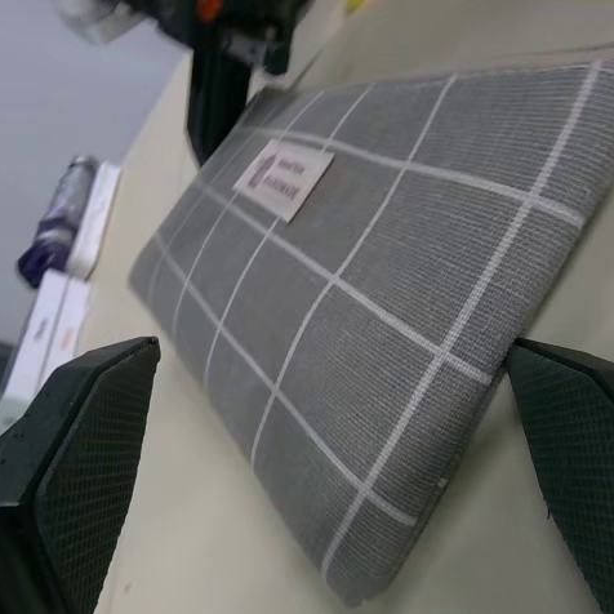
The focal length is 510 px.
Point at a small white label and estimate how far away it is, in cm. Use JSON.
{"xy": [283, 181], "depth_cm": 17.0}
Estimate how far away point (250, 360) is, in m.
0.15
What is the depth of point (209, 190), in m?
0.21
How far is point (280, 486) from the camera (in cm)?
12.6
